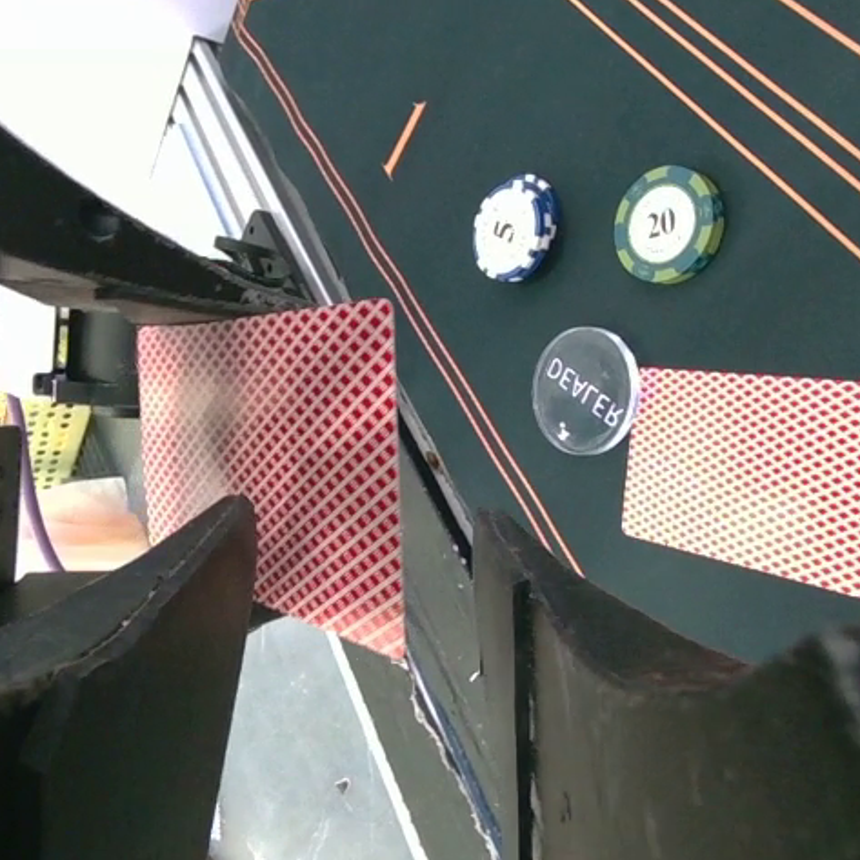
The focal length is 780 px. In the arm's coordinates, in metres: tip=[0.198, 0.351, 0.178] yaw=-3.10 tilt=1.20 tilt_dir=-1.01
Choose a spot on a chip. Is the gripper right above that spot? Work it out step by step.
Chip: at (670, 219)
Spot straight below the gripper: (360, 517)
Gap right in the image ≈ -0.030 m (as if seen from straight overhead; perspective puts the point's pixel right of the landing spot)
Gap up in the image ≈ 0.096 m
Image right, in the arm's axes = (cos(yaw), sin(yaw)) = (cos(-3.10), sin(-3.10)) = (-0.999, -0.042)
Image up, in the arm's axes = (-sin(yaw), cos(yaw)) = (0.042, -0.999)
Move = gap right * image right + gap up * image up = -0.030 * (-0.999, -0.042) + 0.096 * (0.042, -0.999) = (0.034, -0.095) m
Goal = tip + move = (0.198, 0.351) + (0.034, -0.095) = (0.232, 0.256) m
Distance to move = sqrt(0.034^2 + (-0.095)^2) = 0.101 m
Lined up (within 0.02 m)? 0.101 >= 0.02, so no
